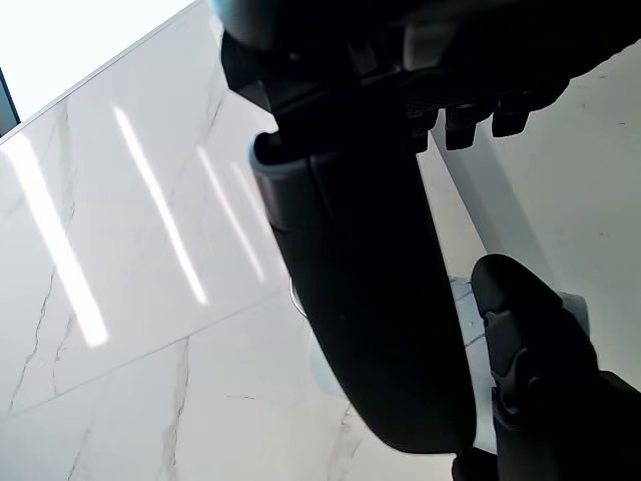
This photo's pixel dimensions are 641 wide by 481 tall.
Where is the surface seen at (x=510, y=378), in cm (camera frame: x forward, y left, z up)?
(8.3, -5.0, -3.7)

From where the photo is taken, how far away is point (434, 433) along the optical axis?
0.235ft

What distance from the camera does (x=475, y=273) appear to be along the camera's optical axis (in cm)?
12.4

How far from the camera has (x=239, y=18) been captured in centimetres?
4.1

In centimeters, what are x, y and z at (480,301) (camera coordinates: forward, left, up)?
(11.2, -5.7, -2.1)

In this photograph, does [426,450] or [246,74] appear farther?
[426,450]

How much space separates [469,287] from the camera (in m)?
0.125

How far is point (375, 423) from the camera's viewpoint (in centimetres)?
7.2

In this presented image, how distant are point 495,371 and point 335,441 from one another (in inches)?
13.24

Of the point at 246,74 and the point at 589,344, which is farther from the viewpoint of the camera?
the point at 589,344

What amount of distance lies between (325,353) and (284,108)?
0.048 meters

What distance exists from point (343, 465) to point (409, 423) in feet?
1.194

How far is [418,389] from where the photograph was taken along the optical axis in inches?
2.55

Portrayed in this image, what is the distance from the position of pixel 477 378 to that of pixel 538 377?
3.0 centimetres

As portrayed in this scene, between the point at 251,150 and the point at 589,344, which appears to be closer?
the point at 251,150

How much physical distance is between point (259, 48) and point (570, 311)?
0.357ft

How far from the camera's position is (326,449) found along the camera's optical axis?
0.363 m

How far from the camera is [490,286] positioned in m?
0.111

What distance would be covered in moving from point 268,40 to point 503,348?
0.324 ft

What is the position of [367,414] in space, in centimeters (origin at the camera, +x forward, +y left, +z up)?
(7.1, -0.9, -4.0)

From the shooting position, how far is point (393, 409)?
0.068 m
